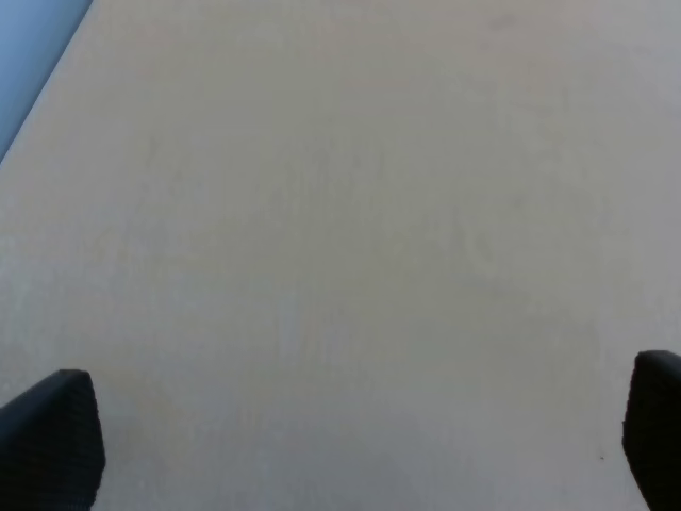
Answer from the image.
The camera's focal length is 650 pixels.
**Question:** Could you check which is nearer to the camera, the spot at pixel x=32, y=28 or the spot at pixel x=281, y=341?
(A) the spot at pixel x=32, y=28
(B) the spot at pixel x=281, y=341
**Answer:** (B) the spot at pixel x=281, y=341

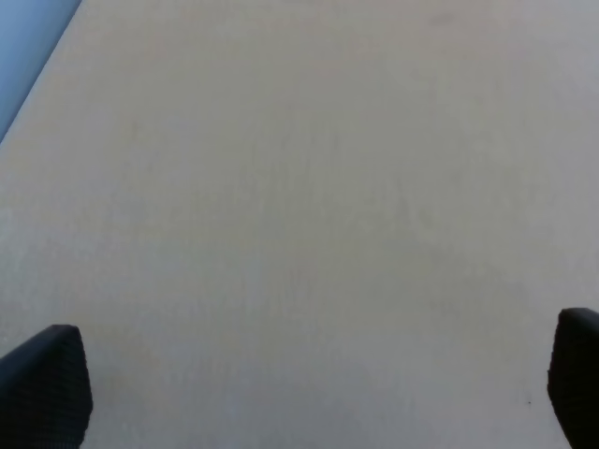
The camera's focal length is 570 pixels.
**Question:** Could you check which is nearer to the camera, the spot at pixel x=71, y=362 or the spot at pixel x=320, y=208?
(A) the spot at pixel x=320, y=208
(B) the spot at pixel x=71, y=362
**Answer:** (B) the spot at pixel x=71, y=362

